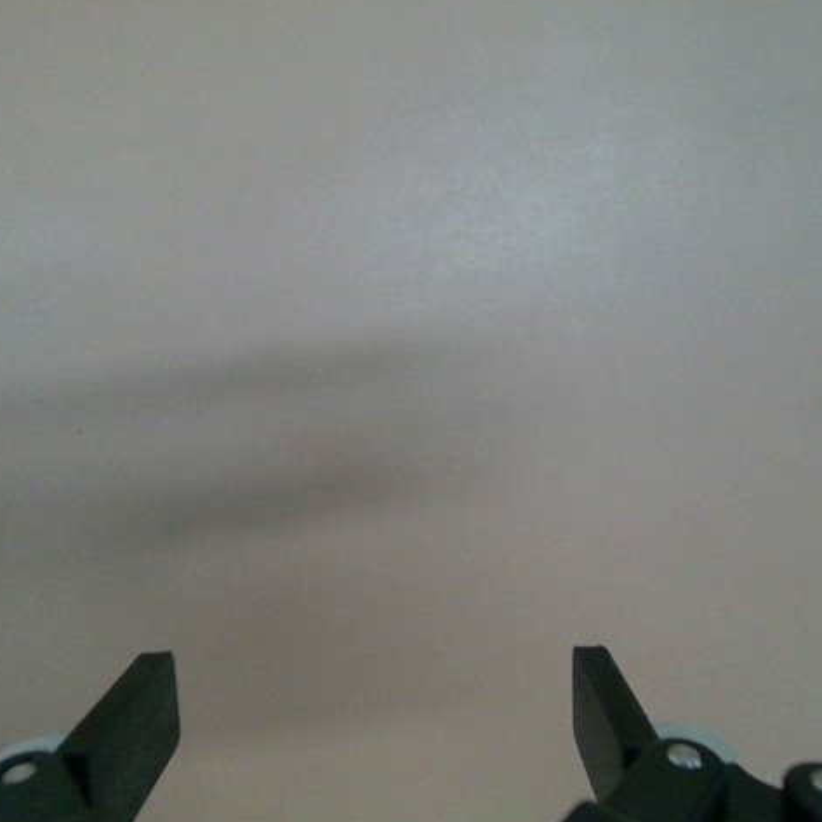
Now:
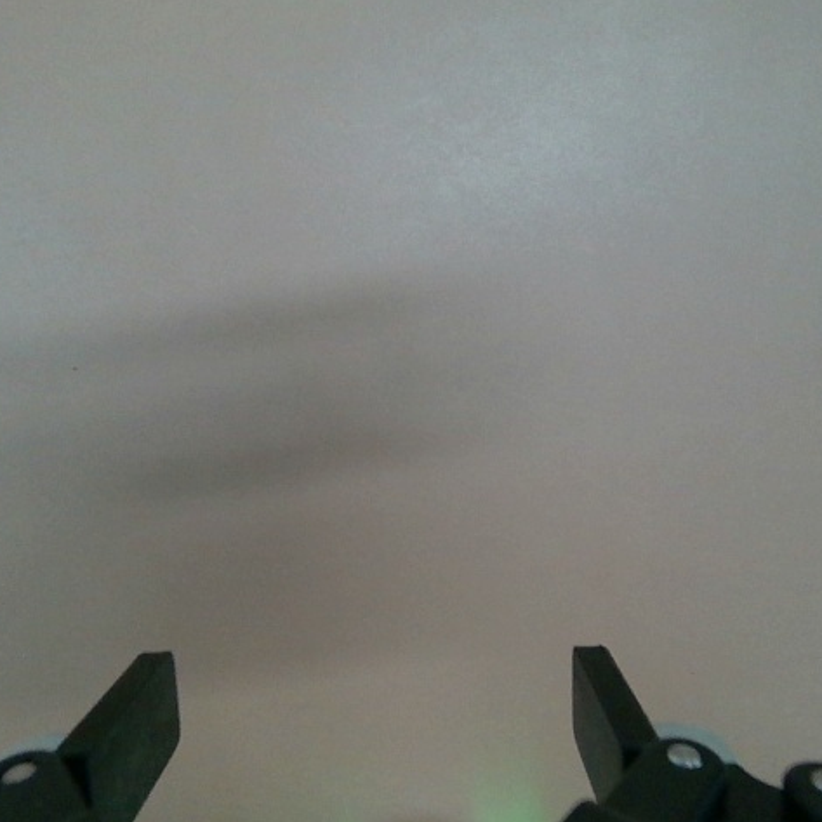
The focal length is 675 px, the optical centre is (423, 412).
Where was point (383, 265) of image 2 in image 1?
[381, 341]
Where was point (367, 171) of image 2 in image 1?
[369, 253]
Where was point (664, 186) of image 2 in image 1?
[652, 273]
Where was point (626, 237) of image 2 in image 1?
[615, 320]
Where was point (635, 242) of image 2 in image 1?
[624, 325]
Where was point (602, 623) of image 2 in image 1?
hidden
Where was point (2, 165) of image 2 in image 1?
[24, 240]
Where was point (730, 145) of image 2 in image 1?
[714, 236]
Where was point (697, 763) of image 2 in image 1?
on the gripper
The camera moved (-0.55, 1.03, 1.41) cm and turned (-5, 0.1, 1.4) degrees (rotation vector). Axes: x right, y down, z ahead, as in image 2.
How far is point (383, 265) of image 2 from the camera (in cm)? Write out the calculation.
In image 1: (381, 341)
Lens distortion: small
Without the rotation = (381, 341) rotated by (5, -0.1, -1.4) degrees = (377, 282)
Parallax in y = 282 - 265 = 17 px
Pixels from centre = 282 - 412 = -130 px
Depth = (focal length · move down - pixels from centre · move ahead) / parallax = (675 · 1.03 - (-130) · 1.41) / 17 = (695.25 - (-183.3)) / 17 = 878.55 / 17 = 51.7 cm
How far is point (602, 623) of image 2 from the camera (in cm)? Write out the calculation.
In image 1: hidden, so can't triangulate
Estimated depth ≈ 60.4 cm
